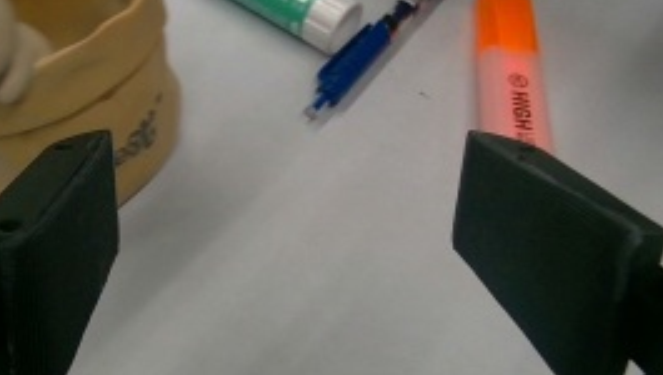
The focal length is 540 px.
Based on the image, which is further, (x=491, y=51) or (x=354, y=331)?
(x=491, y=51)

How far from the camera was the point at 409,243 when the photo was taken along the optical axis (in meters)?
0.197

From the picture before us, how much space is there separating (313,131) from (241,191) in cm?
4.0

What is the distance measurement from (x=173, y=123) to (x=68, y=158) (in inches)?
4.11

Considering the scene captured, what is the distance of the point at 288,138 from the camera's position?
21.2 cm

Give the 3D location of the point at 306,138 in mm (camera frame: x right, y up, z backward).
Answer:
(-10, 19, -214)

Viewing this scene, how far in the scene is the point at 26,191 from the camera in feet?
0.247

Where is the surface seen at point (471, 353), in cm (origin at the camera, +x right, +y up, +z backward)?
(4.3, -5.2, -18.2)

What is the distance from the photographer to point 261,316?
0.577 feet

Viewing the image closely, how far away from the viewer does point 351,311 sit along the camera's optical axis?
0.597 feet

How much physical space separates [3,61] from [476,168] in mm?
98

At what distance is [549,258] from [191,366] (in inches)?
4.56

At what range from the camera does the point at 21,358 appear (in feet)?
0.224

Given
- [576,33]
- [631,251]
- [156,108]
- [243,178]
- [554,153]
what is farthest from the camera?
[576,33]

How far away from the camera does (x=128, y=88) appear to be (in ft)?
0.480

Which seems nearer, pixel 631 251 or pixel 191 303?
pixel 631 251

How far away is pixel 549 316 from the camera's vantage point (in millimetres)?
90

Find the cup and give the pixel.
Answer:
(38, 81)

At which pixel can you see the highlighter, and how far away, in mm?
(511,71), 228 mm
